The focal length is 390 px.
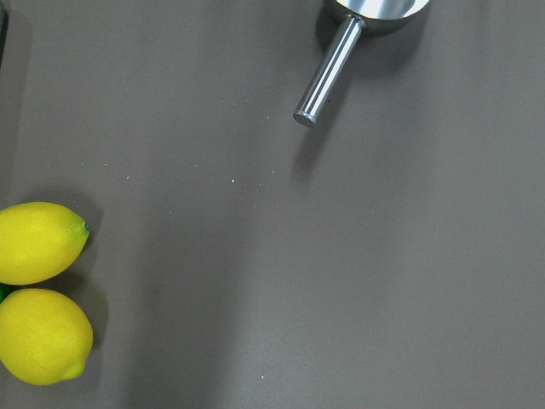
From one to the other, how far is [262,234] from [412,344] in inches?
6.47

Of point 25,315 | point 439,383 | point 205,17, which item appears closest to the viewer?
point 25,315

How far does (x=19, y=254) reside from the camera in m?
0.311

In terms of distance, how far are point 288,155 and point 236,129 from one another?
54mm

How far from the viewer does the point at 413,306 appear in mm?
350

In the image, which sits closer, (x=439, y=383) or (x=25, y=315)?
(x=25, y=315)

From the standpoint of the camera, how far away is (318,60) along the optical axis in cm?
36.4

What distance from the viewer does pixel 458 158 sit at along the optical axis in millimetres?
354

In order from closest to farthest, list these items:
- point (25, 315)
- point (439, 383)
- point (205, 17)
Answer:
point (25, 315) → point (439, 383) → point (205, 17)

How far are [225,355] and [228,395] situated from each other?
1.40 inches

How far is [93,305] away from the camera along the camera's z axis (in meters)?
0.362

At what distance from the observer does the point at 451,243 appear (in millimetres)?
351

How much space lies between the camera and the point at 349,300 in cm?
35.2

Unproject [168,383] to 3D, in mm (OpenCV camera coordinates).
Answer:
(-95, 163, 356)

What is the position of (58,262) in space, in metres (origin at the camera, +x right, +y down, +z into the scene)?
(-0.177, 0.048, 0.324)

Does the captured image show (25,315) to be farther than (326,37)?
No

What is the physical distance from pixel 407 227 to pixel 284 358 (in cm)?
16.0

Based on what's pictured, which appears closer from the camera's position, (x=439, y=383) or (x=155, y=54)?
(x=439, y=383)

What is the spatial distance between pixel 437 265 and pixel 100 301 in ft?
1.009

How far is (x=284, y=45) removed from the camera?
1.201ft

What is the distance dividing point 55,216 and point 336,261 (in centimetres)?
24.3

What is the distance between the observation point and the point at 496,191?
35.1 cm

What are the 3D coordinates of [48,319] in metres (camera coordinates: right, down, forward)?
(-0.178, 0.092, 0.310)
